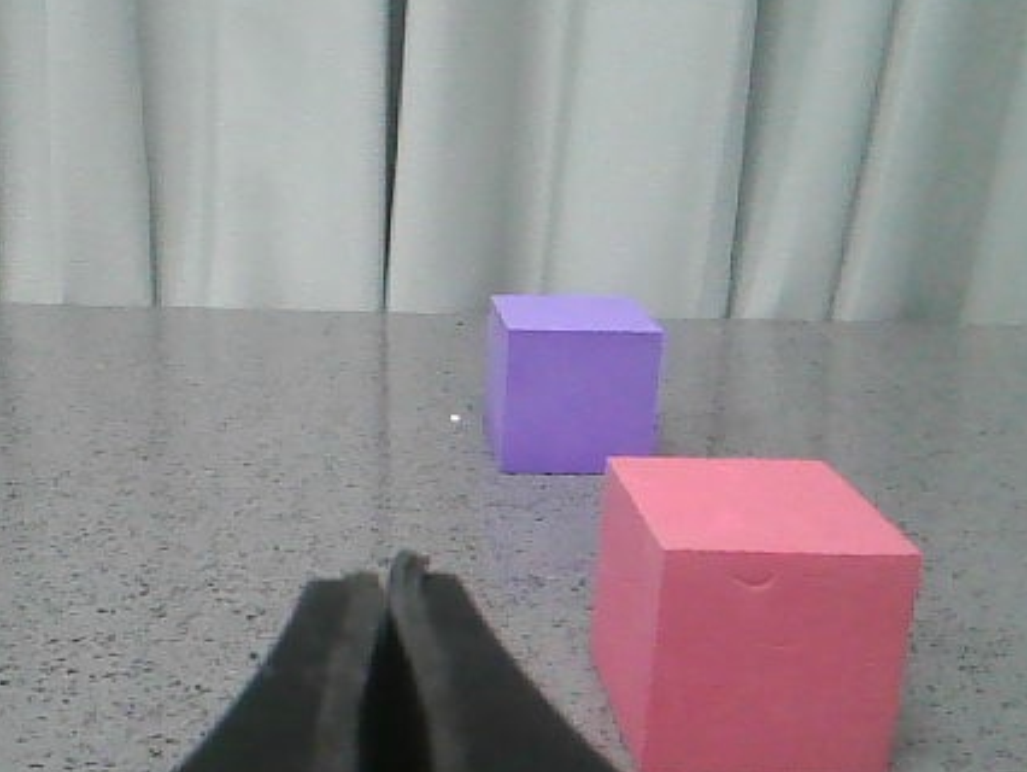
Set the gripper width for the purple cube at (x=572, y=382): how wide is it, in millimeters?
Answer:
67 mm
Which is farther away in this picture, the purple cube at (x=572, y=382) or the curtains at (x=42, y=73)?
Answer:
the curtains
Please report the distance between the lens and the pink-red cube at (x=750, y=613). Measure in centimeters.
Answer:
27.4 cm
